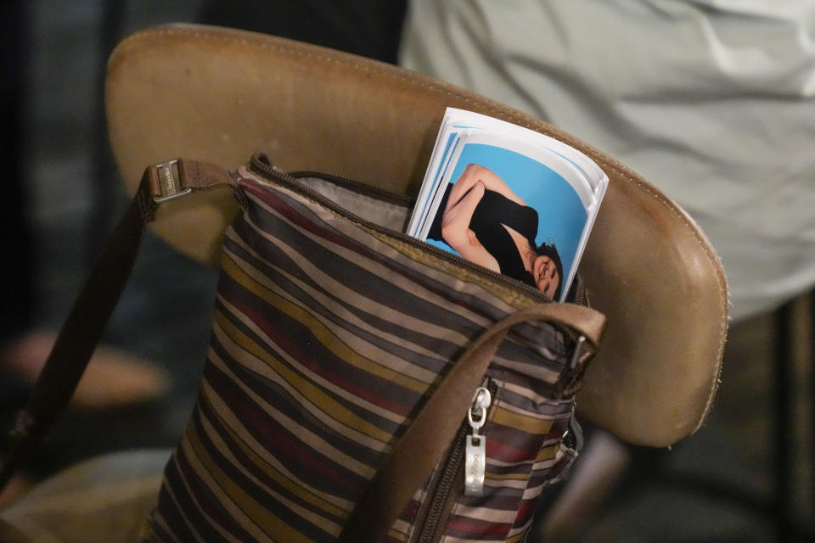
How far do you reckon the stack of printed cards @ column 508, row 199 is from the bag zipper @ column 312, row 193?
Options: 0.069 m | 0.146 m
0.146 m
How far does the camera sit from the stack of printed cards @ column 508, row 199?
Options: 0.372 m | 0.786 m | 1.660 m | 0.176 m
0.786 m
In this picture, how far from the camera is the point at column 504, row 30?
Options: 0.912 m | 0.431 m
0.912 m
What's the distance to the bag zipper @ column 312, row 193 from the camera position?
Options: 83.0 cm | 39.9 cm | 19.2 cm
83.0 cm
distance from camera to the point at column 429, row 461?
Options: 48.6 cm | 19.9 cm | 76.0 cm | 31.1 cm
76.0 cm
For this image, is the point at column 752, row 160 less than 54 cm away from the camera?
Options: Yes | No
No
